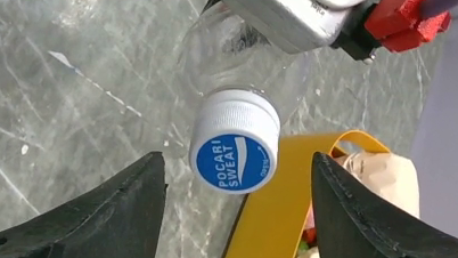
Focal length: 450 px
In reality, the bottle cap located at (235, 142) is 2.9 centimetres wide.
